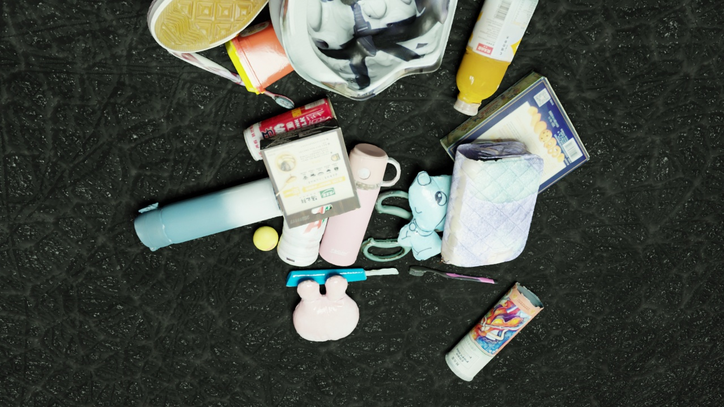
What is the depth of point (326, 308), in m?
0.907
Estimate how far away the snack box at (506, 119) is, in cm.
84.0
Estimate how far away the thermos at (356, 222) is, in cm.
83.1
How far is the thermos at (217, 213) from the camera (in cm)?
79.5
